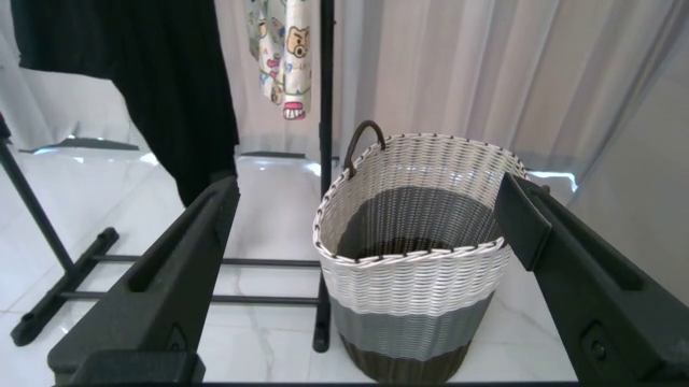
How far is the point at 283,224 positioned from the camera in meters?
1.25

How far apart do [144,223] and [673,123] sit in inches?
66.58

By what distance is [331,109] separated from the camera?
2.367 ft

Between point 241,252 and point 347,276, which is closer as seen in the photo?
point 347,276

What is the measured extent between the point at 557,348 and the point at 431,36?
109.0 cm

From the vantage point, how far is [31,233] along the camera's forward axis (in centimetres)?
114.8

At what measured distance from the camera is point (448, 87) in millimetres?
1415

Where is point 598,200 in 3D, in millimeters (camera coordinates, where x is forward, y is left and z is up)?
(1218, -901, -19)

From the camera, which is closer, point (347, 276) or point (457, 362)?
point (347, 276)

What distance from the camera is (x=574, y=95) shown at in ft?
4.58

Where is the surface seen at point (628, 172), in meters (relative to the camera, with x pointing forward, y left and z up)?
(1.110, -0.919, 0.073)

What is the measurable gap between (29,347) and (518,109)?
1.72 metres

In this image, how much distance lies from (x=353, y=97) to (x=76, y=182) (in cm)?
117.6

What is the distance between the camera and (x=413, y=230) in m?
0.94

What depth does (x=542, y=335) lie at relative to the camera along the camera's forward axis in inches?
34.78

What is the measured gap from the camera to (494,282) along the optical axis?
0.58 m

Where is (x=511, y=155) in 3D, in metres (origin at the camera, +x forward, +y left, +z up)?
(0.785, -0.383, 0.090)

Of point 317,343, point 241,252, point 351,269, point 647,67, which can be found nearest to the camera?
point 351,269

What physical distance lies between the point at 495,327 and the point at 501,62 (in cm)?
97.9

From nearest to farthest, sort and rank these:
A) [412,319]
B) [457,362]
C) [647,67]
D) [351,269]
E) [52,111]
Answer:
[351,269] → [412,319] → [457,362] → [647,67] → [52,111]

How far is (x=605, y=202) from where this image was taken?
3.886 ft

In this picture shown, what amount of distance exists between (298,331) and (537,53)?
1268mm

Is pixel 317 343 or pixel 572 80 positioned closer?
pixel 317 343
